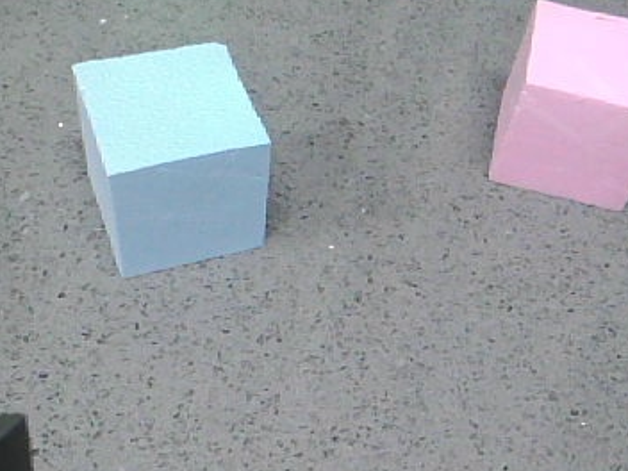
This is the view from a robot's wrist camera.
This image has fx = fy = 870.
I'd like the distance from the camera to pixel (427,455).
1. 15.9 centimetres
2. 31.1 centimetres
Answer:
2. 31.1 centimetres
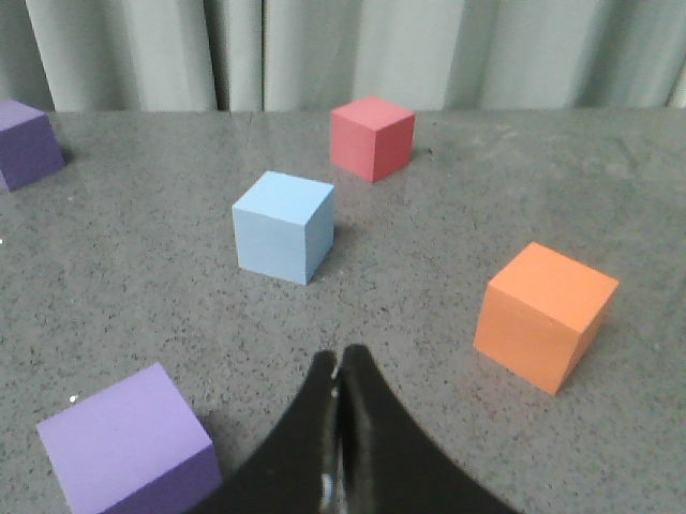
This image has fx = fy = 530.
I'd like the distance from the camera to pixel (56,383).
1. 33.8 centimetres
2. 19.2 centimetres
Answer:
1. 33.8 centimetres
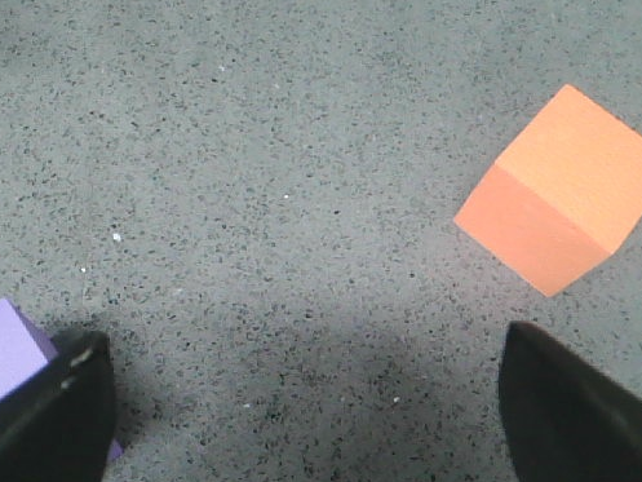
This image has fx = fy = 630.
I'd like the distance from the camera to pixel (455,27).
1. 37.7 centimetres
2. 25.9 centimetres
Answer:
1. 37.7 centimetres
